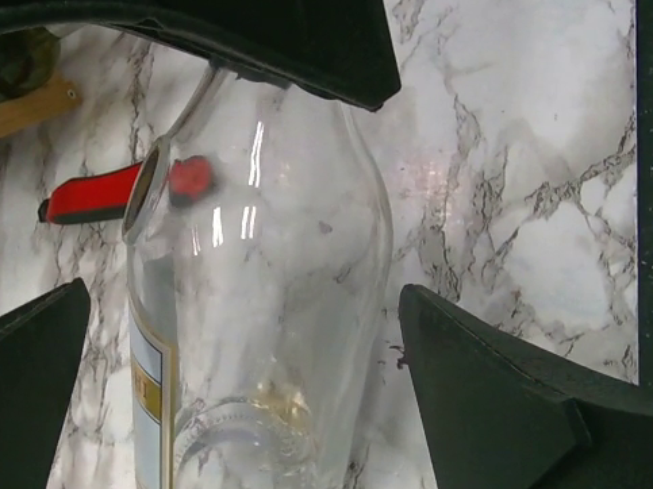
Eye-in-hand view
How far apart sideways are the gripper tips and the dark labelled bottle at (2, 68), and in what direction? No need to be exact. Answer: Just about 0.17 m left.
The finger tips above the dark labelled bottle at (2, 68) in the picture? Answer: No.
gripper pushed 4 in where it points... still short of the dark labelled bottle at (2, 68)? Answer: yes
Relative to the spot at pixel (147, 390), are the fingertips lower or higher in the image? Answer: In the image, the fingertips appear higher than the spot at pixel (147, 390).
